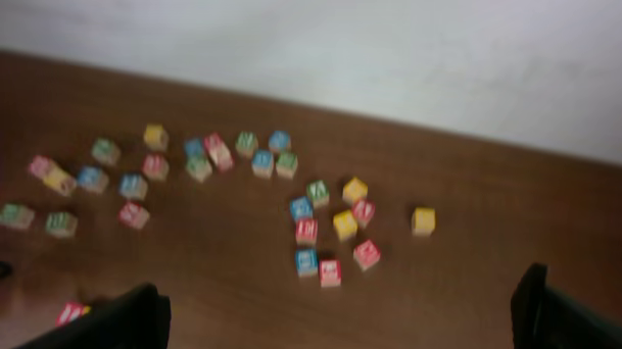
Give me the side offset to the yellow cube near x=345, y=226, measured from the fingertips. In centimeters, please. Round it. Tell me briefly. It's 3 cm to the right.
How far in front of the tool tip does the yellow cube near x=345, y=226 sit along the approach axis, ignoring sideways offset, in centimeters? Round it. Tell me briefly. That'd be 38 cm.
